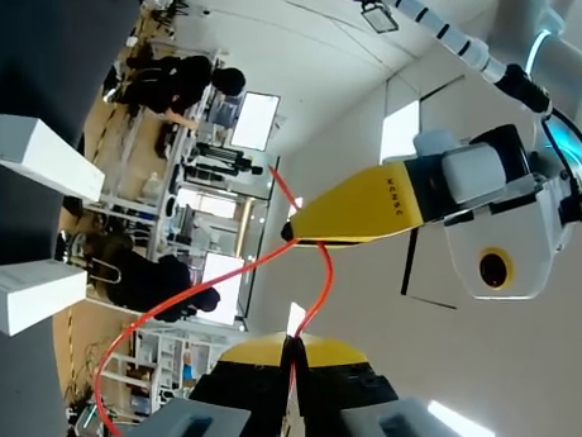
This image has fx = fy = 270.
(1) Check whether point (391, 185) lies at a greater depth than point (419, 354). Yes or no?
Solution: No.
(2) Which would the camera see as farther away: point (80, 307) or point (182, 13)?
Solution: point (182, 13)
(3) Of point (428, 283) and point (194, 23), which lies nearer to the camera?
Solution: point (428, 283)
